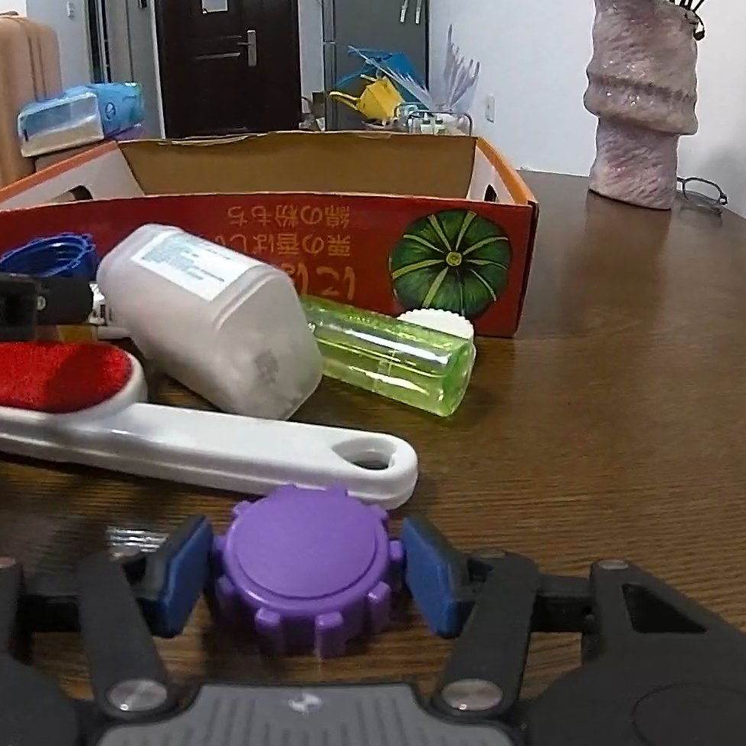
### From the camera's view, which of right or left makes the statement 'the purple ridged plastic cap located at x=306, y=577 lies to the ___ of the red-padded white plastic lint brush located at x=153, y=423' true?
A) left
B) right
B)

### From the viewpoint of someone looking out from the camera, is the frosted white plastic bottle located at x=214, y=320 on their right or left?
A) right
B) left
B)

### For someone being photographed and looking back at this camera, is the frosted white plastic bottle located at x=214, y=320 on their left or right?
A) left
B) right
B)

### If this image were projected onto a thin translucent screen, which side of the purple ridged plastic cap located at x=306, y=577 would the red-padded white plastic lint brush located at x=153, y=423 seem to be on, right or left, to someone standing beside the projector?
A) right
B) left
B)

